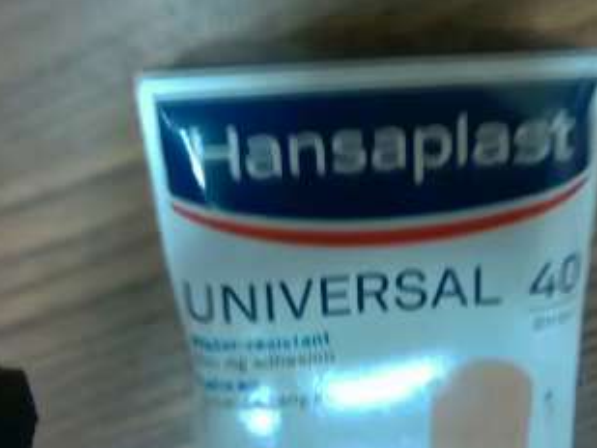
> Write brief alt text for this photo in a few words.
Blurry close-up of a Hansaplast Universal package on a wood-grain surface
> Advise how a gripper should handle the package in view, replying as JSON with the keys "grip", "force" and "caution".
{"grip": "close the jaws on opposite side edges", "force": "gentle", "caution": "avoid crushing or denting the package"}
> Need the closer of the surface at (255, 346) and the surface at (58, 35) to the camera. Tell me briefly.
That would be the surface at (255, 346).
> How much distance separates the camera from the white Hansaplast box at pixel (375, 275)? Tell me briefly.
I'd say 108 millimetres.
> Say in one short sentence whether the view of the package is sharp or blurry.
The view of the package is blurry.
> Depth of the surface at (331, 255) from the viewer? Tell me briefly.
Somewhere near 106 millimetres.
